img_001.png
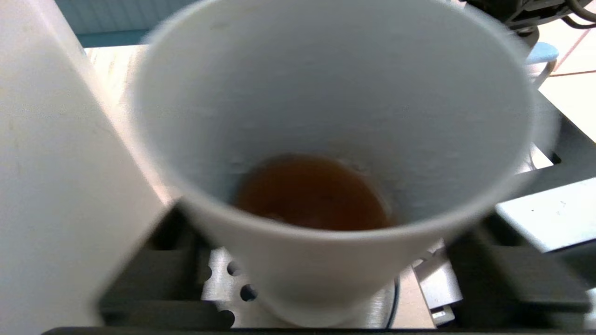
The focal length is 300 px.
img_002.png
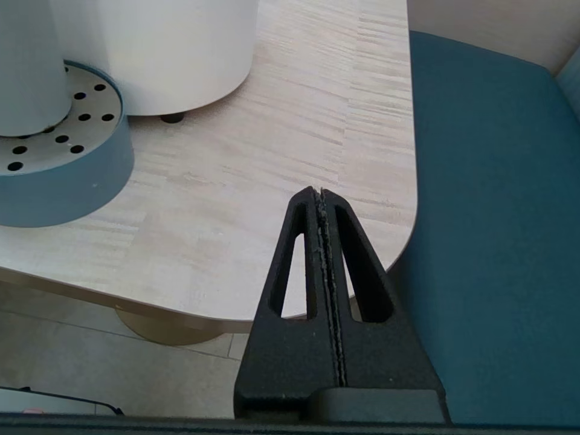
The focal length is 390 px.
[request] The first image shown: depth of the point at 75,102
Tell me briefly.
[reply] Depth: 0.094 metres.
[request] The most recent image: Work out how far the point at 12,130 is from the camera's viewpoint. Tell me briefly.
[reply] Estimated at 0.224 metres.
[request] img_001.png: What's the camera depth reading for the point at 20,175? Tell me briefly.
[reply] I'd estimate 0.074 metres.
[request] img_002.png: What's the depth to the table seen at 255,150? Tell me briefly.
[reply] Close to 0.309 metres.
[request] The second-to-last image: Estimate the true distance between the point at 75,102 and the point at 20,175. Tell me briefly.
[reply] About 0.030 metres, straight-line.
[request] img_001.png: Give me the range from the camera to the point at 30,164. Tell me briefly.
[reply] Maybe 0.077 metres.
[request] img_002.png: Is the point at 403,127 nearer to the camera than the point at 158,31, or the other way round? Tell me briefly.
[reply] The point at 158,31 is closest.
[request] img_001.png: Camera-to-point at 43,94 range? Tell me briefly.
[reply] Estimated at 0.083 metres.
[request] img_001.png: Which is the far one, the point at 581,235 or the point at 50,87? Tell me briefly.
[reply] Farther: the point at 581,235
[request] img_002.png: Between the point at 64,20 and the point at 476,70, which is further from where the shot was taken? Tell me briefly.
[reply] Farther: the point at 476,70
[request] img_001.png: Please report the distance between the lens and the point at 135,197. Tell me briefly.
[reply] Depth: 0.132 metres.
